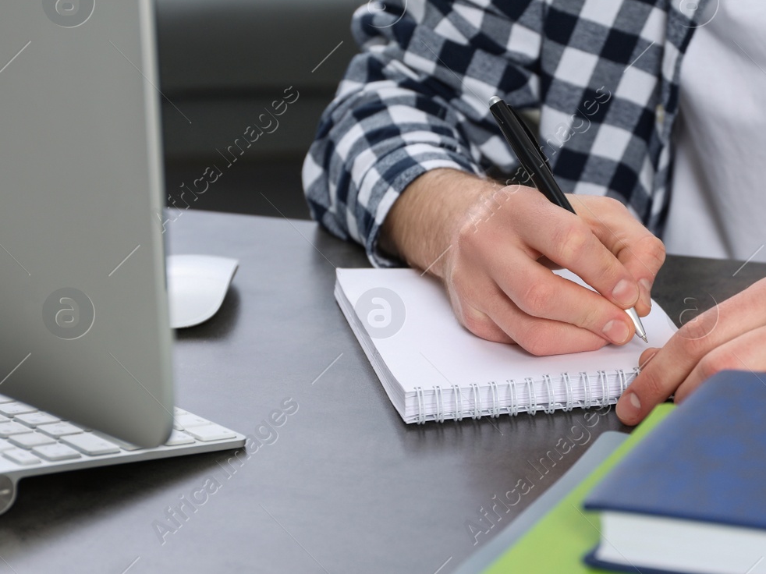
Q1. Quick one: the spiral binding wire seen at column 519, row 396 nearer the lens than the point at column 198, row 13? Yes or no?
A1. Yes.

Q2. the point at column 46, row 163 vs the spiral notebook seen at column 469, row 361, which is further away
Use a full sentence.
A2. When the point at column 46, row 163 and the spiral notebook seen at column 469, row 361 are compared by camera distance, the farther is the spiral notebook seen at column 469, row 361.

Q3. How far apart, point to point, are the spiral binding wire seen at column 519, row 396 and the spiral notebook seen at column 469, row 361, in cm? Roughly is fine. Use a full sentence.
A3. The vector from the spiral binding wire seen at column 519, row 396 to the spiral notebook seen at column 469, row 361 has a length of 5 cm.

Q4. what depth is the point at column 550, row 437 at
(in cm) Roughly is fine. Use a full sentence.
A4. From the lens, the point at column 550, row 437 is about 86 cm away.

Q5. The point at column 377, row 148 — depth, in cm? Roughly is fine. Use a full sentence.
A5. Measured from the camera, the point at column 377, row 148 is 122 cm away.

